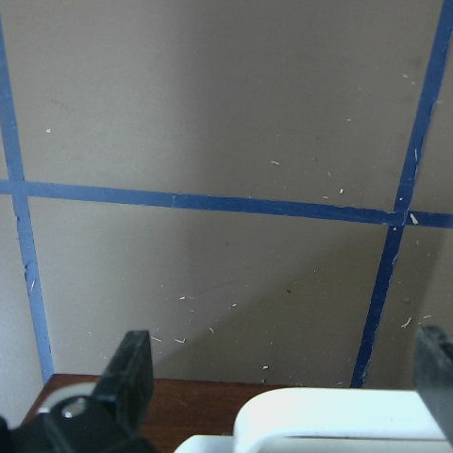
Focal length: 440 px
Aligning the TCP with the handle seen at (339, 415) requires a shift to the right.
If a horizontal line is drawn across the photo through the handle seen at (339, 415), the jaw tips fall above it.
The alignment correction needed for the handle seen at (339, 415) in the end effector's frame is 0.027 m to the right and 0.054 m down.
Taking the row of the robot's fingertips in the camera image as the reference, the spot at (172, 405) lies below it.
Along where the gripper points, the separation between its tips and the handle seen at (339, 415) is 0.030 m.
